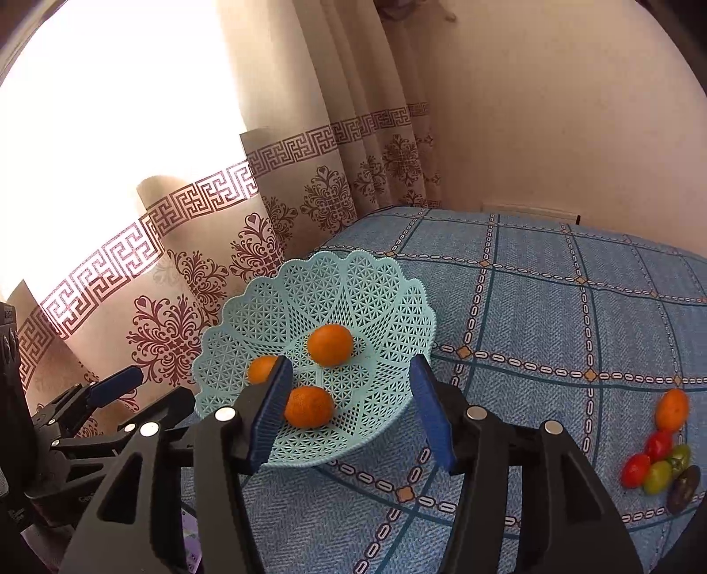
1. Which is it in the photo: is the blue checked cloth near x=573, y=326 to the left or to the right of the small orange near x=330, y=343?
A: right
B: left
A
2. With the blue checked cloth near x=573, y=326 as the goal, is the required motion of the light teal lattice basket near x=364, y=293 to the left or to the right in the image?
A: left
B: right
B
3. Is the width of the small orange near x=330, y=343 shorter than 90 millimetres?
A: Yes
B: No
A
